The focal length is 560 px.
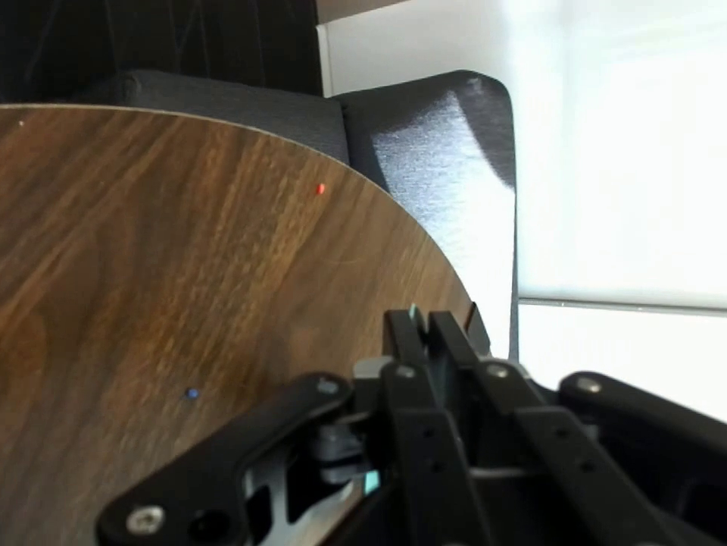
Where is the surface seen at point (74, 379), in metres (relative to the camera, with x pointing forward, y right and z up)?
(0.155, -0.083, -0.031)

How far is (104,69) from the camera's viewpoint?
1.23 metres

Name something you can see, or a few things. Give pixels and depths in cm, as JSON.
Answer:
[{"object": "wood tabletop", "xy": [79, 305], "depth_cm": 15.4}]

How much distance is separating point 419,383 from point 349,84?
183.5 cm

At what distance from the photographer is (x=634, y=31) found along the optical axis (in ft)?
4.73

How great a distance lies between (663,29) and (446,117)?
0.59 m

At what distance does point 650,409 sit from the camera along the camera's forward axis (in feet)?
0.38

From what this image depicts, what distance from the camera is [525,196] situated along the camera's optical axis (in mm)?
1660

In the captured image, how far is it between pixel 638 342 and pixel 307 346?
1609mm

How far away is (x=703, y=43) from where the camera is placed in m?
1.39

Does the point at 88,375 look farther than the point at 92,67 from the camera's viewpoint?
No

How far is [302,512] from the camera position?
11.3cm

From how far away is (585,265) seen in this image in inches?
64.58

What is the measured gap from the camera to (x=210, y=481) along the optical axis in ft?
0.30

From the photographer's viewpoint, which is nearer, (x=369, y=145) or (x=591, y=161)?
(x=369, y=145)

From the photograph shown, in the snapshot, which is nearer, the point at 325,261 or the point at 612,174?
the point at 325,261

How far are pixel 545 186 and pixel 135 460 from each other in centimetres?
159.5

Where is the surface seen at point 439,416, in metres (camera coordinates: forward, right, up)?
(0.103, 0.014, -0.026)
